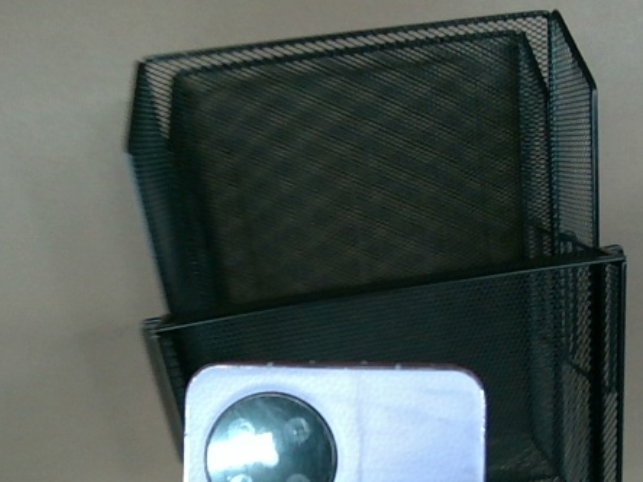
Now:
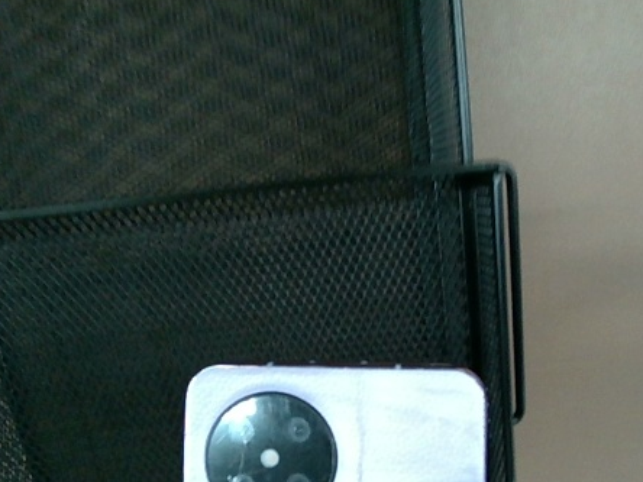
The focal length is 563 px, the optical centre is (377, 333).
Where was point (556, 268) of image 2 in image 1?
hidden
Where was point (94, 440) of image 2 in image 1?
hidden
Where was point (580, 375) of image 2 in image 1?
[633, 355]
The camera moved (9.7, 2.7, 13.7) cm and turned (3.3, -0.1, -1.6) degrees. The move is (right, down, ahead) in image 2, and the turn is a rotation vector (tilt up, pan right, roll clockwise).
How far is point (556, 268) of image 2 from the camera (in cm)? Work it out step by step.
Same point in image 1: hidden, so can't triangulate
Depth ~ 32.5 cm
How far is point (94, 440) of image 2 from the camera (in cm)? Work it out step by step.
Same point in image 1: hidden, so can't triangulate
Depth ~ 32.3 cm
